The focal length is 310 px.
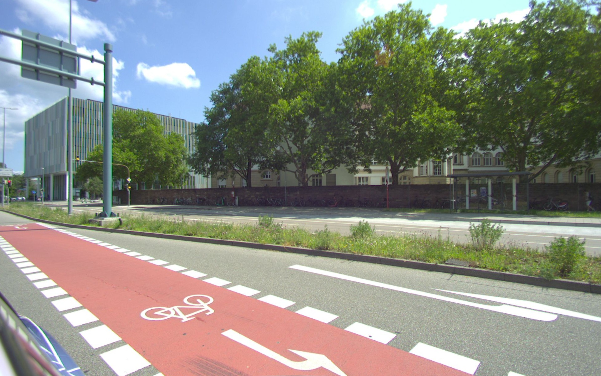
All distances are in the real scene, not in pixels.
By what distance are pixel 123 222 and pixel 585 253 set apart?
522 inches

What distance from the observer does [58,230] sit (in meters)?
12.5

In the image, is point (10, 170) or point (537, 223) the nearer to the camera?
point (537, 223)

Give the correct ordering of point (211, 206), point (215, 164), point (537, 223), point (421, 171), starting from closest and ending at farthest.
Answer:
point (537, 223) < point (215, 164) < point (211, 206) < point (421, 171)

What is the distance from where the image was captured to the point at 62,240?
9.90 m

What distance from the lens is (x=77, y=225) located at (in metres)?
13.4

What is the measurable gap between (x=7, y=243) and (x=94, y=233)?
2.38 metres

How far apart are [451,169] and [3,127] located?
6668 centimetres

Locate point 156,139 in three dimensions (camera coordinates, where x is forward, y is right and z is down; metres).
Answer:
(50.10, -22.28, -7.39)

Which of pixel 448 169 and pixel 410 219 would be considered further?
pixel 448 169

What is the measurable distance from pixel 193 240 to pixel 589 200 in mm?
31365

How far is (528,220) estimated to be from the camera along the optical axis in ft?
51.5

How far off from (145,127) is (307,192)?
35.1 m

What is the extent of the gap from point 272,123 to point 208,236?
18477 mm

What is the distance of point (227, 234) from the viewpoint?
924 centimetres

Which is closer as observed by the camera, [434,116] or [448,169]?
[434,116]

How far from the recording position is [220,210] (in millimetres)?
33477

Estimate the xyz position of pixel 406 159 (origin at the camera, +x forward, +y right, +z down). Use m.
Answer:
(28.55, 10.07, -2.45)

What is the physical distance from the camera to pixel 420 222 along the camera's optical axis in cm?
1787

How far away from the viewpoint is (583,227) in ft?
45.5

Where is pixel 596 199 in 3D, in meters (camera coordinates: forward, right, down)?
(23.61, 22.71, 0.92)

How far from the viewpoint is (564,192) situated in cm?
2586

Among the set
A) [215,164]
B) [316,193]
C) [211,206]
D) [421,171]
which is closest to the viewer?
[316,193]
